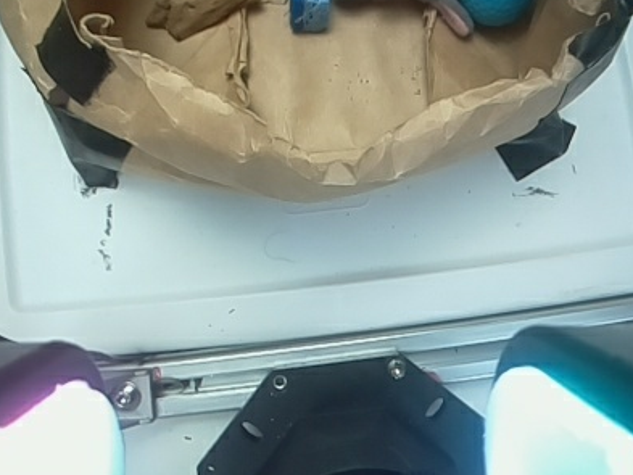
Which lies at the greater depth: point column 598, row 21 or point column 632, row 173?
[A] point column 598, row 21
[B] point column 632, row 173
B

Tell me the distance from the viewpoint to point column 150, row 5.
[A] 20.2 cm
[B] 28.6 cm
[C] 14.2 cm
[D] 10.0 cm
B

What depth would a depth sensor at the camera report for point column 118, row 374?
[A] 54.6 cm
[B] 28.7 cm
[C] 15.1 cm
B

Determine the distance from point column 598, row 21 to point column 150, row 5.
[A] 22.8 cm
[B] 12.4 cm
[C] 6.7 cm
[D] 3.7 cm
A

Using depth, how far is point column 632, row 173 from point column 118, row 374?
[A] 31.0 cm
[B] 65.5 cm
A

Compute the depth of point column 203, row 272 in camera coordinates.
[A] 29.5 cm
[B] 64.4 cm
A

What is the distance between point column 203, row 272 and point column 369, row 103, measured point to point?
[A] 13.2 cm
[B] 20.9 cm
A

